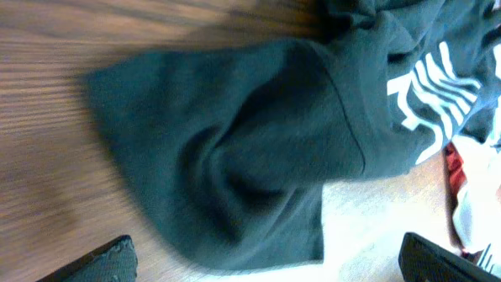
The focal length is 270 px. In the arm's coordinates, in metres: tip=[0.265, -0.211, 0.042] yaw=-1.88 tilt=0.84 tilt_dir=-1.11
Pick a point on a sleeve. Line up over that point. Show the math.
Sleeve: at (251, 168)
Where the gripper would land: (201, 226)
Error right in the picture: about 0.021 m
Error up in the picture: about 0.029 m
Picture right, in the arm's axes = (cos(yaw), sin(yaw)) = (cos(-1.88), sin(-1.88)) = (-0.304, -0.953)
Picture up, in the arm's axes = (-sin(yaw), cos(yaw)) = (0.953, -0.304)
Move = error right * picture right + error up * picture up = 0.021 * (-0.304, -0.953) + 0.029 * (0.953, -0.304) = (0.021, -0.029) m
New position = tip + move = (0.265, -0.211) + (0.021, -0.029) = (0.286, -0.240) m
Distance to move = sqrt(0.021^2 + (-0.029)^2) = 0.036 m
Already lined up (within 0.02 m)? 0.036 >= 0.02, so no
